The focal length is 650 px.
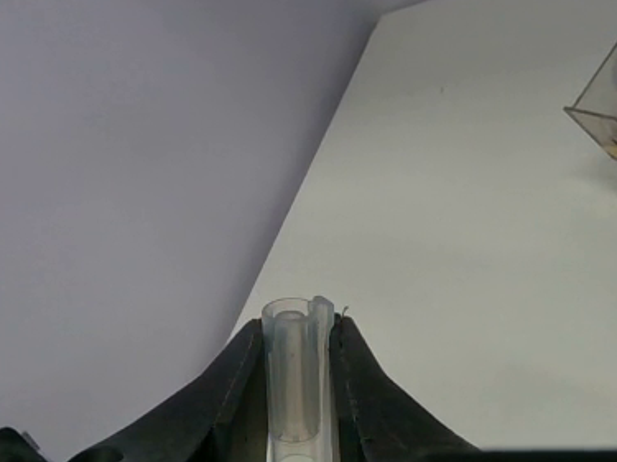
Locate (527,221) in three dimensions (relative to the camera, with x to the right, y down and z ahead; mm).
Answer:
(166, -7, 489)

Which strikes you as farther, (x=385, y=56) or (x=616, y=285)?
(x=385, y=56)

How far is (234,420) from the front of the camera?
89 mm

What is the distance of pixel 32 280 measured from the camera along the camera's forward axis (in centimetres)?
65.5

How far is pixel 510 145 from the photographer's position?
1.785 ft

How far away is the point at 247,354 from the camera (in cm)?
11.8

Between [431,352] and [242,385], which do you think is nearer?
[242,385]

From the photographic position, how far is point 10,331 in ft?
2.120

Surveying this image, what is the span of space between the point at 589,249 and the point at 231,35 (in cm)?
49.2

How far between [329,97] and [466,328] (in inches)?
17.33

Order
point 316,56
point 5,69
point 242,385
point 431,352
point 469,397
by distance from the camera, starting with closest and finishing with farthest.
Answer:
1. point 242,385
2. point 469,397
3. point 431,352
4. point 5,69
5. point 316,56

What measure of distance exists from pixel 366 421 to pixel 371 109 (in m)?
0.688

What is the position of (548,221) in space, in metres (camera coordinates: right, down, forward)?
(0.177, -0.007, 0.474)

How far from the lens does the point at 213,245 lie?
0.760 meters

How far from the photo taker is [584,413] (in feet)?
1.248

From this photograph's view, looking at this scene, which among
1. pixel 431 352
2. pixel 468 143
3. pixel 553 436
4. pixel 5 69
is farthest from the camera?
pixel 5 69

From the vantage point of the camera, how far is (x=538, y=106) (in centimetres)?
54.1

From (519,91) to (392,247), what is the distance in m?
0.178

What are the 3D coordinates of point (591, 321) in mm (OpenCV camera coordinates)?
(181, 58, 407)

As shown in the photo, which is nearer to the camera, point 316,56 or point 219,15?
point 219,15

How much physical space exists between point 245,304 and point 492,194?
0.338m

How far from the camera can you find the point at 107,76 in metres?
0.687

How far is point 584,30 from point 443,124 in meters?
0.149
